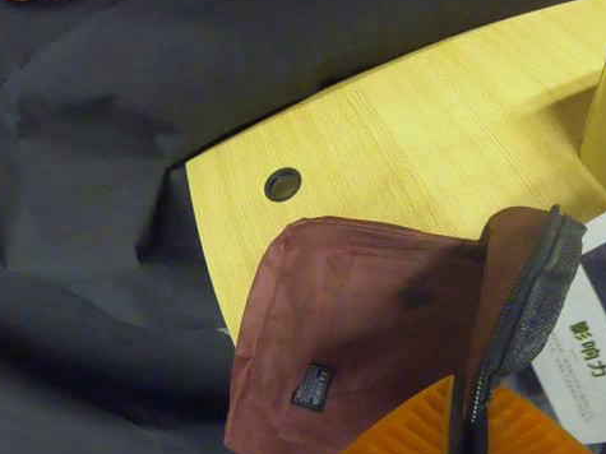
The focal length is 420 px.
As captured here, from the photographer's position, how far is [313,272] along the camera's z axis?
409mm

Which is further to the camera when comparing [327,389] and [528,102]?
[528,102]

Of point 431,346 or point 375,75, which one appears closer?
point 431,346

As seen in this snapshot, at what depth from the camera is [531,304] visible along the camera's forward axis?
0.120 metres

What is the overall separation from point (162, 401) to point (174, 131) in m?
0.463

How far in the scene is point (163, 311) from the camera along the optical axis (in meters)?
0.628

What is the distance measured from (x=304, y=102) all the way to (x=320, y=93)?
3.2 centimetres

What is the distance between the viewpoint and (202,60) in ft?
1.566

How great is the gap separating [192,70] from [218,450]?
58.8 centimetres

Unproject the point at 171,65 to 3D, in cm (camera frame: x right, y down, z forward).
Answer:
(-18.5, -22.1, 47.0)

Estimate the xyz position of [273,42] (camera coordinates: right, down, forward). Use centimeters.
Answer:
(-5.6, -26.1, 48.0)

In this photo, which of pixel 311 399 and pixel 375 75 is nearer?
pixel 311 399

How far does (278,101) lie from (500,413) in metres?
0.603

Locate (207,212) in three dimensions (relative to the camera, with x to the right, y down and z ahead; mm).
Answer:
(-153, -25, 633)

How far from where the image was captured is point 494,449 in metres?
0.083

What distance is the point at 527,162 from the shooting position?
0.460 meters

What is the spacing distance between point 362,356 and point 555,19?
70.8 centimetres

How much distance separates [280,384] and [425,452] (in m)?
0.311

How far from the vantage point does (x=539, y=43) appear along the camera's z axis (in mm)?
536

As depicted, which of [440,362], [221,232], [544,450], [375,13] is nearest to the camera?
[544,450]

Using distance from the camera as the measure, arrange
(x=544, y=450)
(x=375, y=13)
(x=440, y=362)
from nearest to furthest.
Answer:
(x=544, y=450) < (x=440, y=362) < (x=375, y=13)

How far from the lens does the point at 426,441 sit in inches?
3.68

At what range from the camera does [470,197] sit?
0.472 meters
